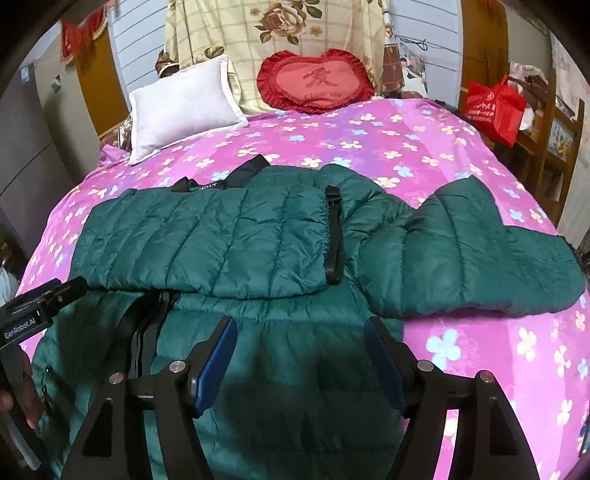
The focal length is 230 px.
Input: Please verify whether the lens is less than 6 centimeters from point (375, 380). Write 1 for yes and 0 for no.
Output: 0
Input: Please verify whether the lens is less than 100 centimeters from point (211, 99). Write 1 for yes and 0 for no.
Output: 1
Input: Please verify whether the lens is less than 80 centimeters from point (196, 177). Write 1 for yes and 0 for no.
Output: 1
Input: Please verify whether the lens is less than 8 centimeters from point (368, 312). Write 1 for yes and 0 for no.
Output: 0
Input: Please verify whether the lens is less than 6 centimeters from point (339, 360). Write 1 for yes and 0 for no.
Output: 0
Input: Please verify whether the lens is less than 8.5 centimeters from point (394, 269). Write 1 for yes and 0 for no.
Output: 0
